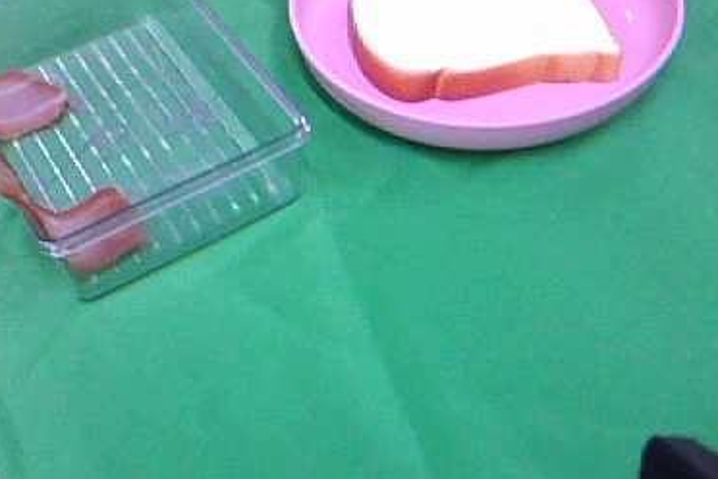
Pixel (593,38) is 0.024 m above the tabletop.
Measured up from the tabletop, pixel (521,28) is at 0.027 m.
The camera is 0.357 m above the tabletop.
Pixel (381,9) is 0.028 m above the tabletop.
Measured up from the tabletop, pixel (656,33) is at 0.019 m.
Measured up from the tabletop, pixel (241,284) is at 0.000 m.
